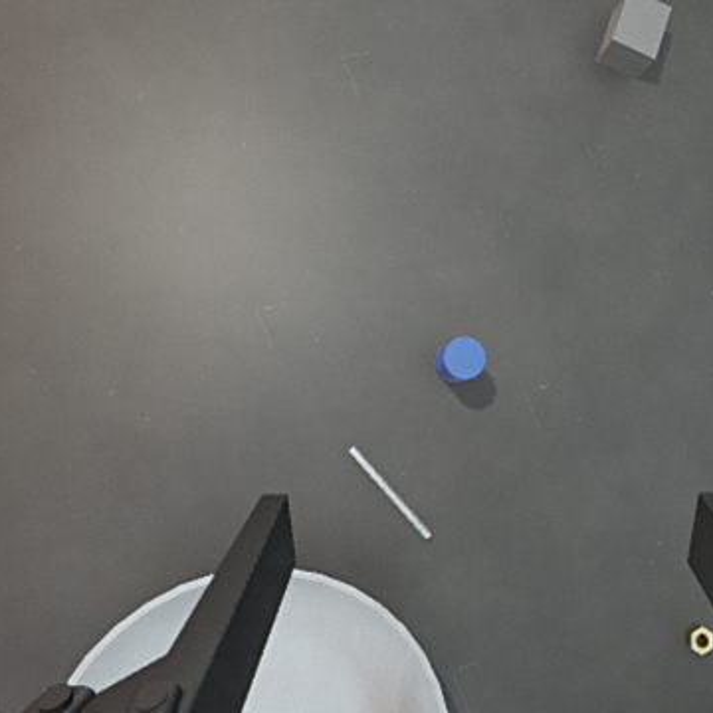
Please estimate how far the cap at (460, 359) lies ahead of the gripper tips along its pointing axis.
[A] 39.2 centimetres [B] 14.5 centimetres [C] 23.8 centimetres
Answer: [B] 14.5 centimetres
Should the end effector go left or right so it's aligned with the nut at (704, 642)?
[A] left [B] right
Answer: [B] right
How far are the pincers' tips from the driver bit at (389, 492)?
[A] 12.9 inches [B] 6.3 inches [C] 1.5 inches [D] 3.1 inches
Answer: [B] 6.3 inches
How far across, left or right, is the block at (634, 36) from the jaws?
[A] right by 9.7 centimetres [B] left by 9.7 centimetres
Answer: [A] right by 9.7 centimetres
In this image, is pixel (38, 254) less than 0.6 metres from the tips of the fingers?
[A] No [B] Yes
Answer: [B] Yes
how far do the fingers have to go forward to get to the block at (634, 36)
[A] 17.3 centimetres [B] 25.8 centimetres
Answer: [B] 25.8 centimetres
